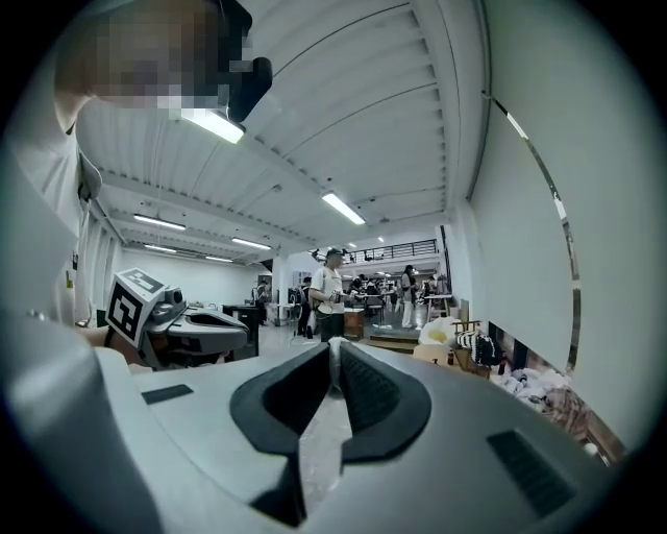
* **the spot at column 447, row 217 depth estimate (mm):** 3023
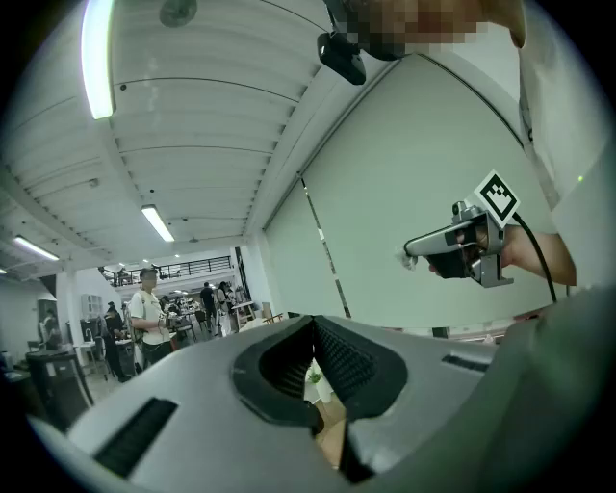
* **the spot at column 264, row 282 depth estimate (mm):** 3101
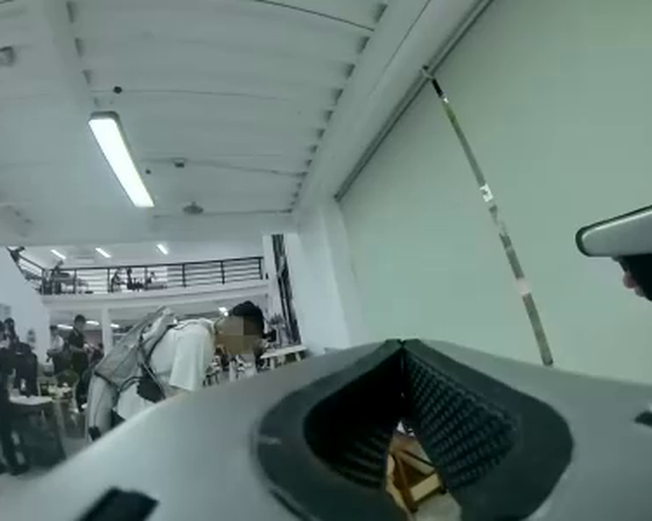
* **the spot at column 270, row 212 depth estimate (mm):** 3818
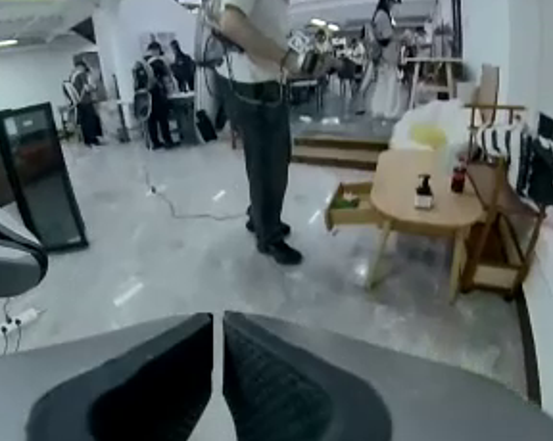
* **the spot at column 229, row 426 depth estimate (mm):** 931
